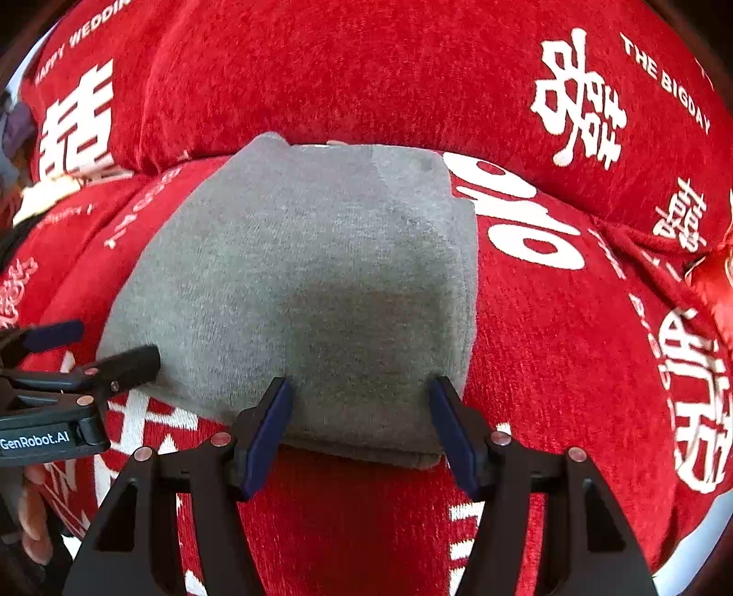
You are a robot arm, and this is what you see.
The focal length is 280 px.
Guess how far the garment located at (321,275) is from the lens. 13.3 centimeters
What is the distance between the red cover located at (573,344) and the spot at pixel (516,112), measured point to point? 26.5 centimeters
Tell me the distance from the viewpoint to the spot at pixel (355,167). 21.3 centimeters
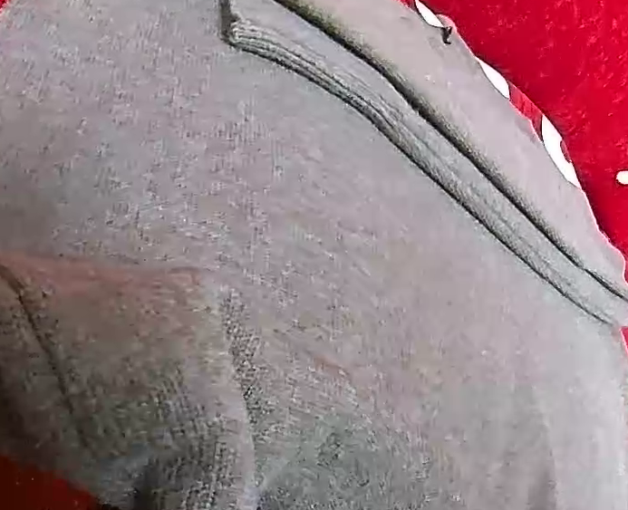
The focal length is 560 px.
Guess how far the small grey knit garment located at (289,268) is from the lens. 14.9 centimeters
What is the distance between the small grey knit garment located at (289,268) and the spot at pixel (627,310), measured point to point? 34.0 centimeters
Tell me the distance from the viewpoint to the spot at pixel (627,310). 38.0 centimeters
